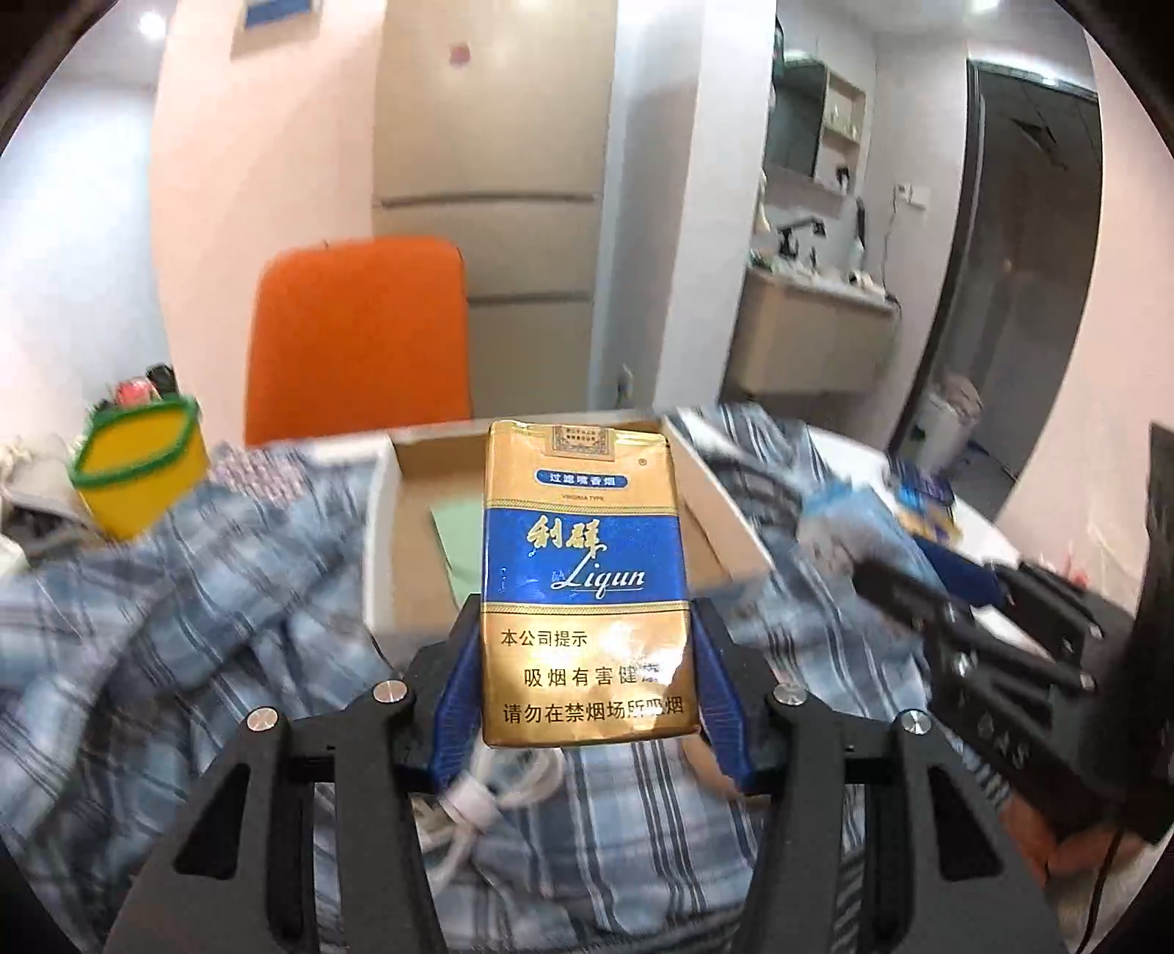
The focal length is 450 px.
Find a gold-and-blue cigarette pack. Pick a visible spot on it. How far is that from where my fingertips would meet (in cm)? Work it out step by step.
Where the fingertips would meet: at (584, 607), depth ~ 13.1 cm
Gold-and-blue cigarette pack: at (585, 580), depth ~ 10.5 cm
Ahead = object depth - fingertip depth = 10.5 - 13.1 = -2.6 cm
Right of the fingertips ~ 0.0 cm
Down from the fingertips ~ -1.3 cm
Distance = sqrt(ahead**2 + right**2 + down**2) = sqrt((-2.6)**2 + 0.0**2 + (-1.3)**2) = 2.9 cm
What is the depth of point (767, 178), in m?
1.359
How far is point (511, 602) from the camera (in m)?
0.101
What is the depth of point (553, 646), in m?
0.098
